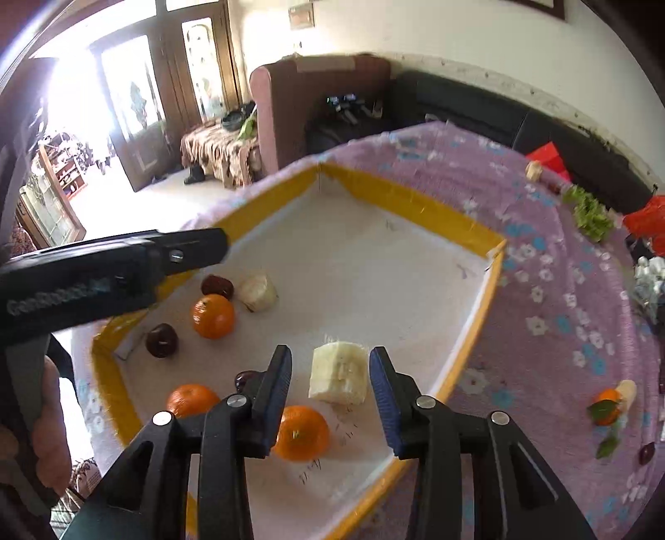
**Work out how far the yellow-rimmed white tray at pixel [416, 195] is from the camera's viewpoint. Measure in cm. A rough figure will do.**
24 cm

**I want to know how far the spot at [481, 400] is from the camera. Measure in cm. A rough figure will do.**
15 cm

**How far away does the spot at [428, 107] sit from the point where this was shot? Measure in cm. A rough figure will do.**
113 cm

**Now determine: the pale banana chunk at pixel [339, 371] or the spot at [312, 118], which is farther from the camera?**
the spot at [312, 118]

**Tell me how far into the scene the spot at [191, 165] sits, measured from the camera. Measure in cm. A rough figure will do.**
192 cm

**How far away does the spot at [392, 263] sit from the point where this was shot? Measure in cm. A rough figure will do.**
23 cm

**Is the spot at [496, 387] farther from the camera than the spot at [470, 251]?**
nope

